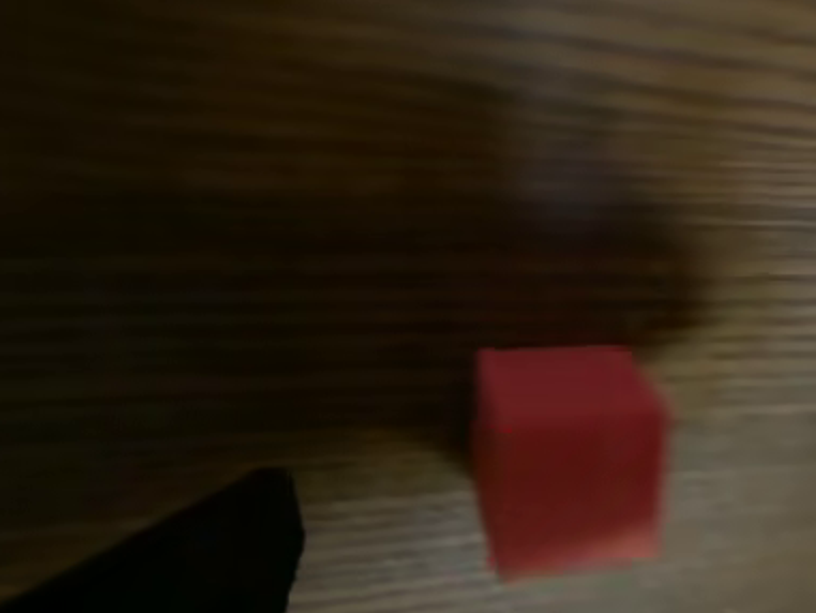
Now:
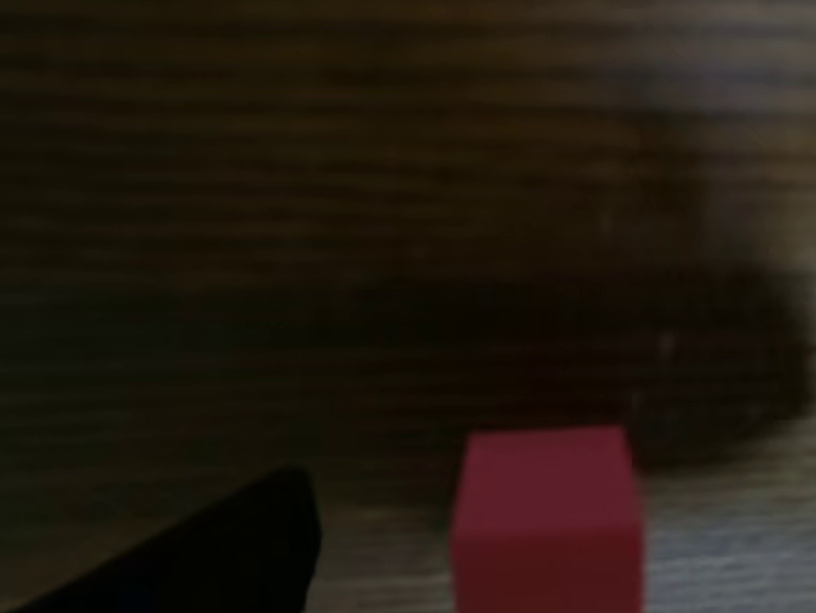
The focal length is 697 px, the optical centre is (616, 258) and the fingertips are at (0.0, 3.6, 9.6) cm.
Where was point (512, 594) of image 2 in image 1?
[555, 482]
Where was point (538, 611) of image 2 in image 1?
[575, 498]
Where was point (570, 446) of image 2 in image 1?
[576, 359]
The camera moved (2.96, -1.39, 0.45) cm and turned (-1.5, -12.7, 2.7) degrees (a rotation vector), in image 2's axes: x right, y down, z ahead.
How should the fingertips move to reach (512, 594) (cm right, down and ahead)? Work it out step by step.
In image 1: (555, 482)
Lens distortion: small
Corrected for the turn = (555, 482) rotated by (1.5, 12.7, -2.7) degrees = (720, 462)
Parallax in x = 720 − 512 = 208 px
Pixels from centre = 720 − 616 = 104 px
Depth = (focal length × move right − pixels from centre × move ahead) ÷ parallax = (697 × 2.96 − 104 × 0.45) ÷ 208 = (2063.12 − 46.8) ÷ 208 = 2016.32 ÷ 208 = 9.7 cm
Right of the camera = (x − centre x) × depth ÷ focal length = (512 − 616) × 9.7 ÷ 697 = -1.4 cm
Down from the camera = (y − centre y) × depth ÷ focal length = (594 − 258) × 9.7 ÷ 697 = 4.7 cm
Offset = (right, down, depth) − fingertips = (-1.4, 4.7, 9.7) − (0.0, 3.6, 9.6) = (-1.4, 1.1, 0.1) cm
Between the fingers? yes
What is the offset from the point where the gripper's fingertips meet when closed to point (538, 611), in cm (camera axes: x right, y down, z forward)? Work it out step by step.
In image 1: (575, 498)
Lens distortion: small
Corrected for the turn = (575, 498) rotated by (1.5, 12.7, -2.7) degrees = (741, 479)
Parallax in x = 741 − 538 = 203 px
Pixels from centre = 741 − 616 = 125 px
Depth = (focal length × move right − pixels from centre × move ahead) ÷ parallax = (697 × 2.96 − 125 × 0.45) ÷ 203 = (2063.12 − 56.25) ÷ 203 = 2006.87 ÷ 203 = 9.9 cm
Right of the camera = (x − centre x) × depth ÷ focal length = (538 − 616) × 9.9 ÷ 697 = -1.1 cm
Down from the camera = (y − centre y) × depth ÷ focal length = (611 − 258) × 9.9 ÷ 697 = 5.0 cm
Offset = (right, down, depth) − fingertips = (-1.1, 5.0, 9.9) − (0.0, 3.6, 9.6) = (-1.1, 1.4, 0.3) cm
Between the fingers? maybe
